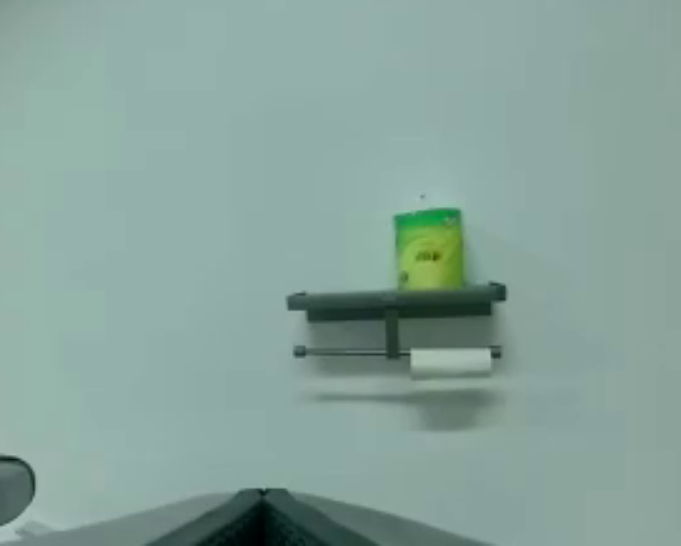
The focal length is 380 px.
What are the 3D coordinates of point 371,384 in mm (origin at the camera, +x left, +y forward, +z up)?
(-53, 596, -178)

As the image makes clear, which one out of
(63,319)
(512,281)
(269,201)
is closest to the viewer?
(512,281)

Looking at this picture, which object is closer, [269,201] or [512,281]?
[512,281]

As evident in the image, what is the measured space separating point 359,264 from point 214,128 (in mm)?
372

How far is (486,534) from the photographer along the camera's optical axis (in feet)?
1.800

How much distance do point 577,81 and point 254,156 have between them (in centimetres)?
53.6

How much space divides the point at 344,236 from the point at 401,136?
0.181 meters

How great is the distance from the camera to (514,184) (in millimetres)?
548

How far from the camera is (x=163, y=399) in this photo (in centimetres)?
68.9

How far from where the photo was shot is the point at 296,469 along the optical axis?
624 millimetres

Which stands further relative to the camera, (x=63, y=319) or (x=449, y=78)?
(x=63, y=319)

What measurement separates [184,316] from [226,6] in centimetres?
63.3

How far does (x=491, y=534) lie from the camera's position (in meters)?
0.547

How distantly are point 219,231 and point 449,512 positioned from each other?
629mm

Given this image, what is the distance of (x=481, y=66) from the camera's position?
553 millimetres

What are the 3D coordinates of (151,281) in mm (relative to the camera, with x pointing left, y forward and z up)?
(377, 693, -16)

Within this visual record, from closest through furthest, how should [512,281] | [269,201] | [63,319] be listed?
1. [512,281]
2. [269,201]
3. [63,319]

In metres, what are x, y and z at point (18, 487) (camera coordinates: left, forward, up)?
(0.140, 0.116, -0.097)

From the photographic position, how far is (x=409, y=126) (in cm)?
58.0

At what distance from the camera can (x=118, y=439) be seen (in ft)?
2.368

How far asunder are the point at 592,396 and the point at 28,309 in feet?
4.085

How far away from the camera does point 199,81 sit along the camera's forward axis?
666mm

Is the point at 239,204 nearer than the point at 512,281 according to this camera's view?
No
